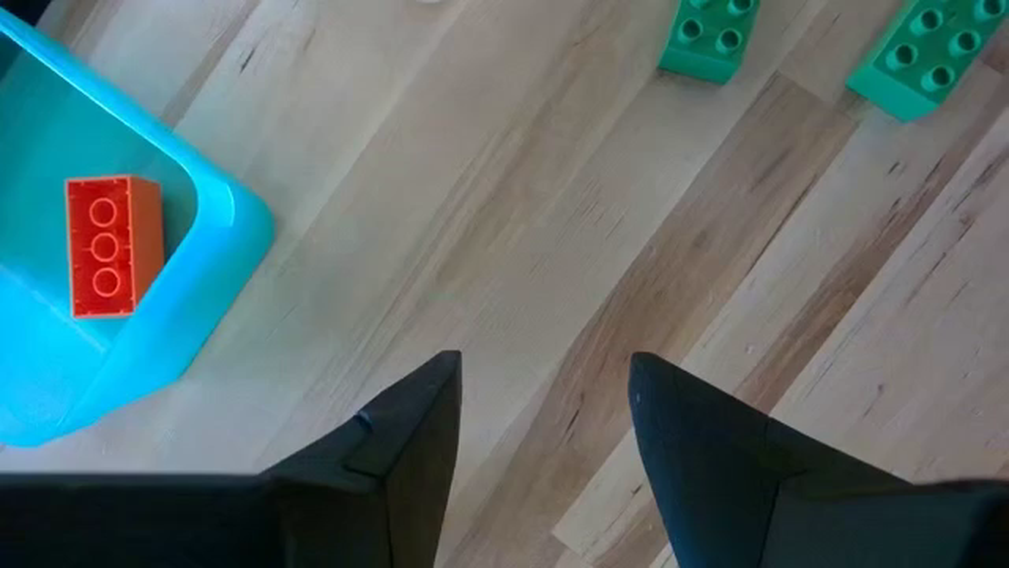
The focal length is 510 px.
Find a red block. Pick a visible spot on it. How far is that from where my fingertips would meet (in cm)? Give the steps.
Where the fingertips would meet: at (555, 378), depth ≈ 11.0 cm
Red block: at (111, 243), depth ≈ 23.8 cm
Forward = object depth - fingertip depth = 23.8 - 11.0 = 12.8 cm
Right of the fingertips ≈ -19.7 cm
Down from the fingertips ≈ -4.0 cm
Total distance = √(forward² + right² + down²) = √(12.8² + (-19.7)² + (-4.0)²) = 23.8 cm
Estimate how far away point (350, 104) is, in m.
0.24
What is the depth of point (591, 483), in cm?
23.2
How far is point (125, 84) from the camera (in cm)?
25.6
